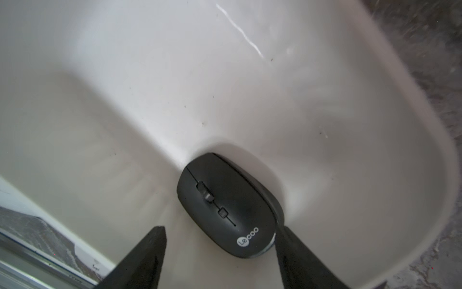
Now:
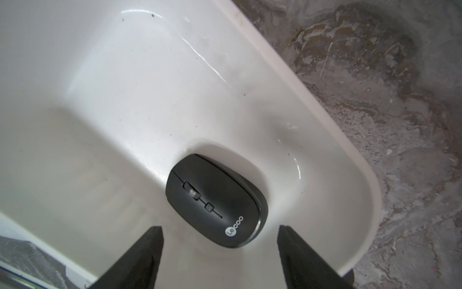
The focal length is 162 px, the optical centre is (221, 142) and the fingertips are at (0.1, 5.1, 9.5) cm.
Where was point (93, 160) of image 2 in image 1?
[102, 133]
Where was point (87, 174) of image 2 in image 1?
[94, 146]
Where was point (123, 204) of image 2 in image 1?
[132, 181]
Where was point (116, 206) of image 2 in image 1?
[125, 183]
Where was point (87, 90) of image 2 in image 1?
[94, 53]
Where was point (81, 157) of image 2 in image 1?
[88, 127]
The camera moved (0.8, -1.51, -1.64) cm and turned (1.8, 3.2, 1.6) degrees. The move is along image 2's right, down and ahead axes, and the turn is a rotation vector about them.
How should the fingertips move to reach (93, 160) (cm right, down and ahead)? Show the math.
Match in image 1: (102, 133)
Lens distortion: small, but non-square pixels can throw off triangulation
Depth by eye ≈ 14.4 cm
Right of the camera = (x − centre x) × depth / focal length = (93 − 221) × 14.4 / 162 = -11.4 cm
Down from the camera = (y − centre y) × depth / focal length = (160 − 142) × 14.4 / 162 = 1.6 cm
From the fingertips = (right, down, depth) − fingertips = (-11.4, 1.6, 14.4) − (0.1, 5.1, 9.5) = (-11.5, -3.5, 4.9) cm
Between the fingers? no
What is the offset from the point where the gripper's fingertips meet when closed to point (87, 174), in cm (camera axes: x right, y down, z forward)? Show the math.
Match in image 1: (94, 146)
Lens distortion: small, but non-square pixels can throw off triangulation
Depth by eye ≈ 13.6 cm
Right of the camera ≈ -11.3 cm
Down from the camera ≈ 2.5 cm
From the fingertips = (right, down, depth) − fingertips = (-11.3, 2.5, 13.6) − (0.1, 5.1, 9.5) = (-11.4, -2.6, 4.1) cm
Between the fingers? no
